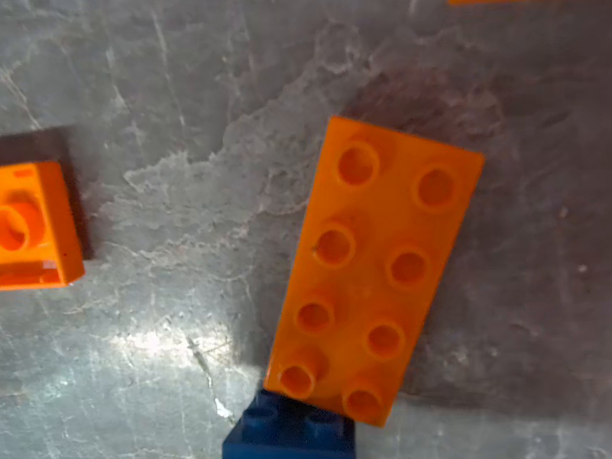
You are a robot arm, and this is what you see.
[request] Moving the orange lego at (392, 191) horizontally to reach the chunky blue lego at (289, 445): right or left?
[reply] left
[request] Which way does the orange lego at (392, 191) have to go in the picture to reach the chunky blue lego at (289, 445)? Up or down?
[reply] down
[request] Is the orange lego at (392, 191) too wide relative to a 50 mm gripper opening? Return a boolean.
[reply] False
